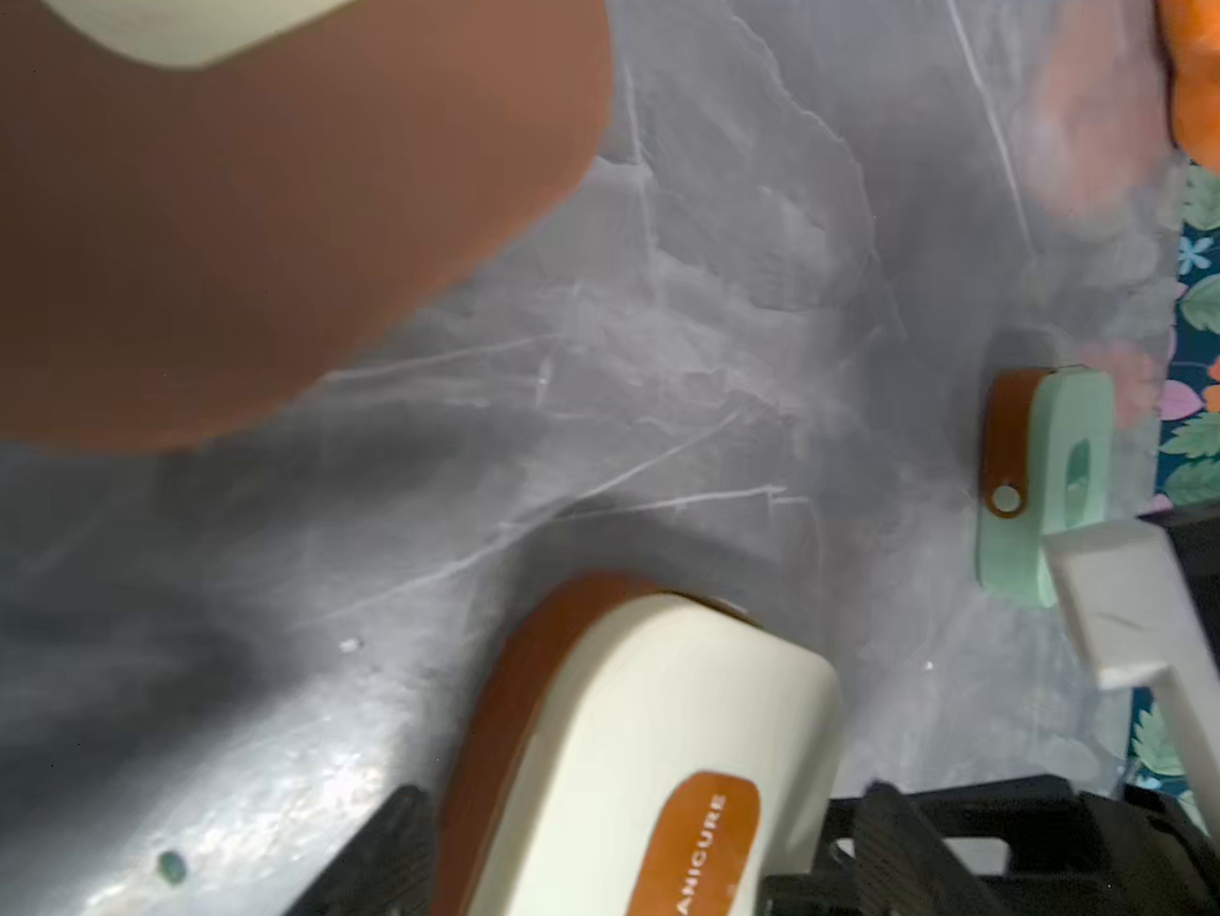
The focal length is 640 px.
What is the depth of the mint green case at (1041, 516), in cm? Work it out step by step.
Actual size ≈ 10.5 cm
Edges: (1034, 606), (1054, 368)
Size in pixels = √((1054 - 1034)² + (606 - 368)²) = 239 px
Depth = focal length · actual size / size in pixels = 640 · 10.5 / 239 = 28.1 cm
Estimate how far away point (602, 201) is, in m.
0.142
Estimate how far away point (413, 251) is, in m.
0.089
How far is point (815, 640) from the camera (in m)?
0.220
